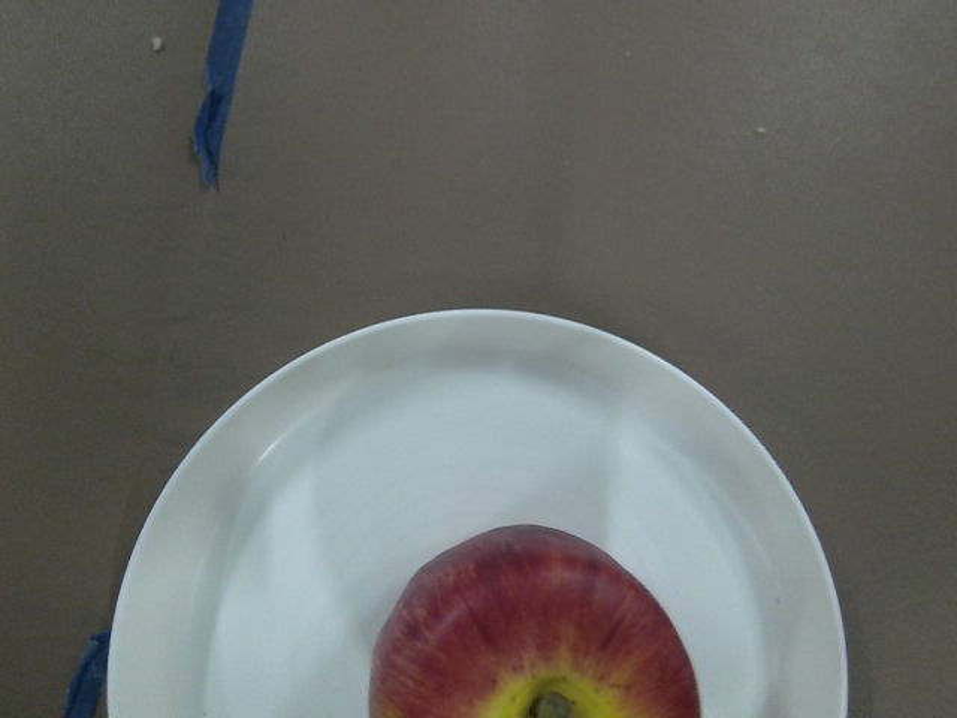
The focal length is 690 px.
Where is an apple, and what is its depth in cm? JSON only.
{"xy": [524, 621], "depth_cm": 14.4}
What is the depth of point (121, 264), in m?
0.202
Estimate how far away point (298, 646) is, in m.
0.187
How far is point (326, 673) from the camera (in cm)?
18.6
